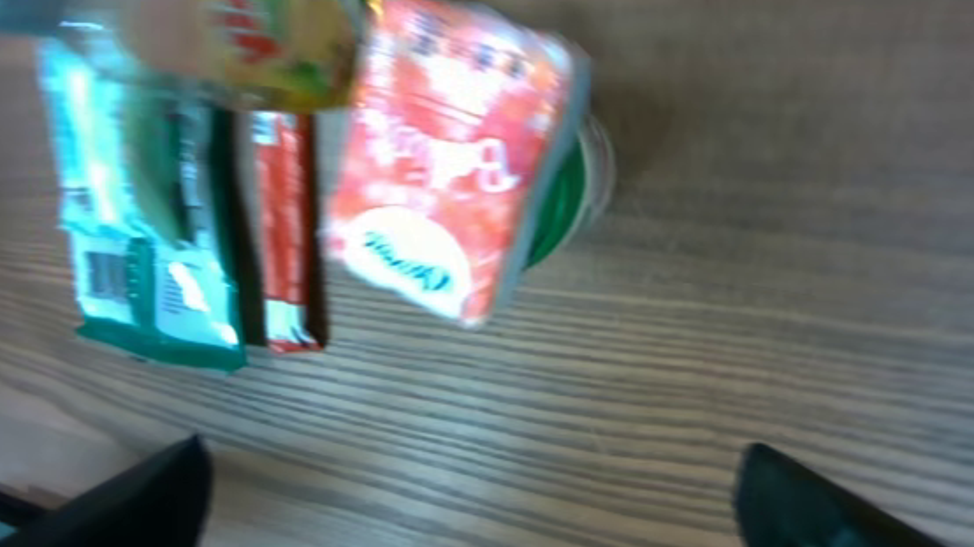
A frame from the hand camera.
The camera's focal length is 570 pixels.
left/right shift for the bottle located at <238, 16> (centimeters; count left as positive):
7.2
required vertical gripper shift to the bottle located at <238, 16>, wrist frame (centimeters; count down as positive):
-6.7
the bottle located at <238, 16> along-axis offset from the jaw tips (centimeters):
11.6
